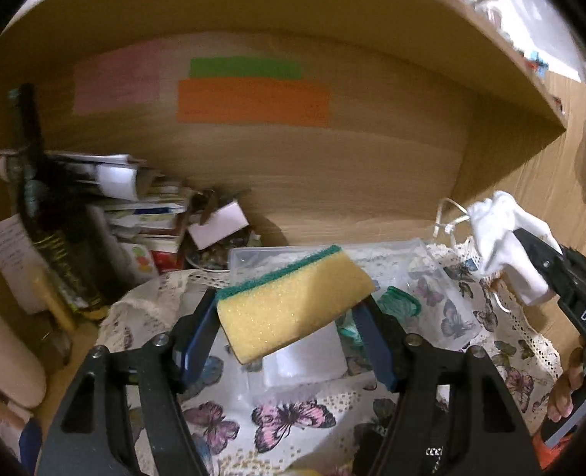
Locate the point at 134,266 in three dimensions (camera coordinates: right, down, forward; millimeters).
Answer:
(-190, 36, 237)

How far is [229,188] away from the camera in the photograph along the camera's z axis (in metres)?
0.335

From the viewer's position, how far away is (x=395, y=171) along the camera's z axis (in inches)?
14.89

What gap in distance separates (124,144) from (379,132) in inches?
15.17

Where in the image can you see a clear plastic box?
(423,261)

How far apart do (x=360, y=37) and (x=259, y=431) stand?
16.69 inches

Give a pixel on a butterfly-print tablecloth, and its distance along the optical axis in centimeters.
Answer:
(289, 419), 17.5 centimeters

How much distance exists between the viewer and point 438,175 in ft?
1.309

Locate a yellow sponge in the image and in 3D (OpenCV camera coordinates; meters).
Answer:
(293, 311), at (0.000, 0.030, 0.093)

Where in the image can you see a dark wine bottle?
(46, 223)

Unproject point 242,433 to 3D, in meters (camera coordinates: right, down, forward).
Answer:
(-0.045, 0.178, 0.157)

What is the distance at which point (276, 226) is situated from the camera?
0.392 meters

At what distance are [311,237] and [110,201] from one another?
0.323 metres

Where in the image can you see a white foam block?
(308,361)

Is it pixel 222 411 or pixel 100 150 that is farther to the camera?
pixel 100 150

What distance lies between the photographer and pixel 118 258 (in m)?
0.213

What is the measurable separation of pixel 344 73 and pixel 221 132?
191 mm

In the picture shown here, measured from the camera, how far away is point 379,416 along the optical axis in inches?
7.02

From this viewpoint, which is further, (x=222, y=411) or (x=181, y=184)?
(x=181, y=184)

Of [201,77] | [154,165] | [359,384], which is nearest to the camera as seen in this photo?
[359,384]

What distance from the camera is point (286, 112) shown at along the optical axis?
0.288 metres

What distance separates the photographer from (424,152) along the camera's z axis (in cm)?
36.4
